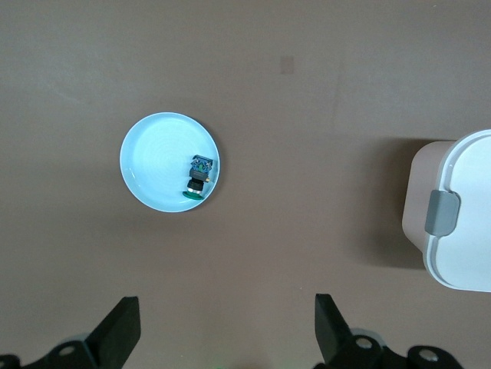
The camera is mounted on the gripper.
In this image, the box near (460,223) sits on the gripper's right.
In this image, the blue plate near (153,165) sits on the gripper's left.
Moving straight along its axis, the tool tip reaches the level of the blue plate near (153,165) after 402 millimeters.
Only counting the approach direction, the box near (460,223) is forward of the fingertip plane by 244 millimeters.
